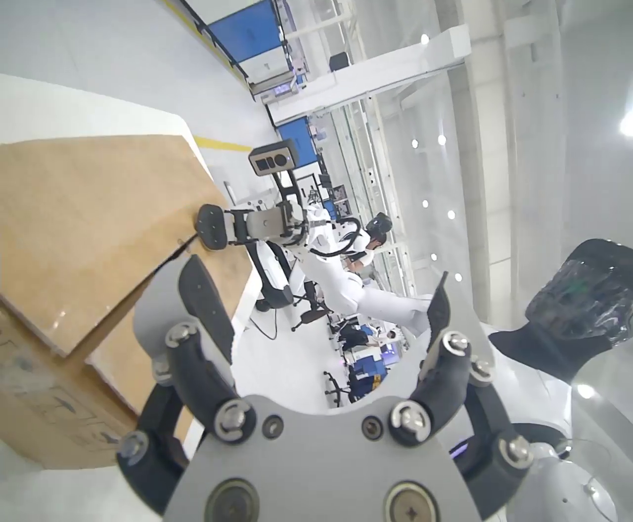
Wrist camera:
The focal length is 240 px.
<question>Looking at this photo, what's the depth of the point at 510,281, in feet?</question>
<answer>17.0ft</answer>
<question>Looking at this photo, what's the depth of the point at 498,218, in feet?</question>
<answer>15.1ft</answer>
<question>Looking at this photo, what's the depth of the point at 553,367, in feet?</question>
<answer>1.4ft</answer>
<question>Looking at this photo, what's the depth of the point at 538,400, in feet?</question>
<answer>1.2ft</answer>
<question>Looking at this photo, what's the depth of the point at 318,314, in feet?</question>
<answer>10.7ft</answer>
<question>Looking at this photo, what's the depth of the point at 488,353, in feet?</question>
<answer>0.3ft</answer>
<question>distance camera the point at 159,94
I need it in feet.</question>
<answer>5.7ft</answer>
